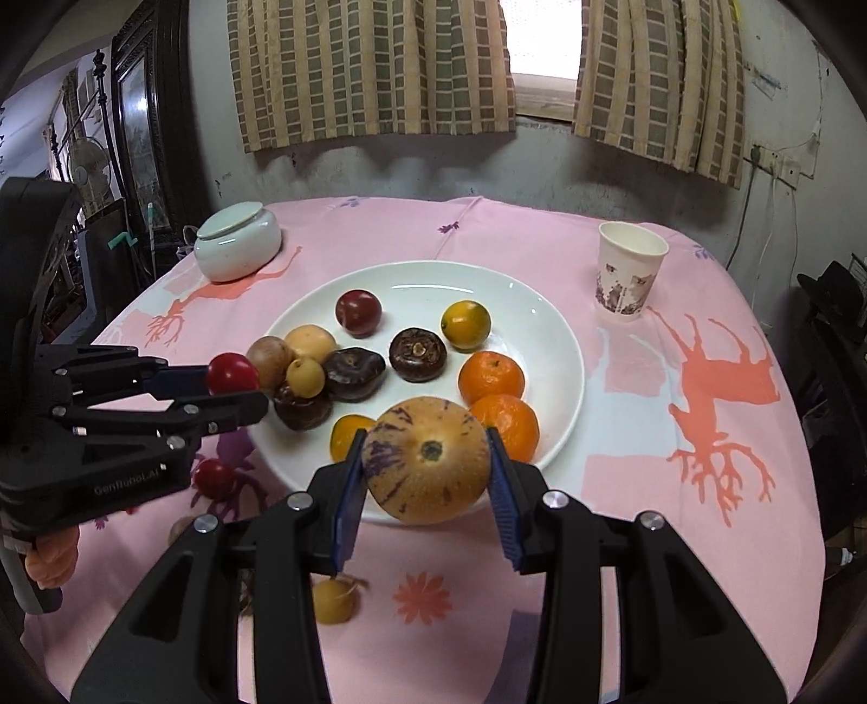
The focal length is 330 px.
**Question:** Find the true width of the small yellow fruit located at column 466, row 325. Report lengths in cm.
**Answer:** 3.8

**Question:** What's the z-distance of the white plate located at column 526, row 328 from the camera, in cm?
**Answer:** 27.7

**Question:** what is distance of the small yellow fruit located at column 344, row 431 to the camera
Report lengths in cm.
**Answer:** 18.7

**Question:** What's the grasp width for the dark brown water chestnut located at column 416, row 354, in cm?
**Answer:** 4.3

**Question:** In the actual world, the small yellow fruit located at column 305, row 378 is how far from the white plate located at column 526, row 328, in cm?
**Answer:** 18.2

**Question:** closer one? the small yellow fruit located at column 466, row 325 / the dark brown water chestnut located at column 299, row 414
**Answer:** dark brown water chestnut

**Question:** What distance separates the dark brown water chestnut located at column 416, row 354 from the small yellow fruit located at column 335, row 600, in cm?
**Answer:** 17.5

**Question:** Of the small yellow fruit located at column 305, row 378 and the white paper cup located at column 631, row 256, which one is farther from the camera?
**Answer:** white paper cup

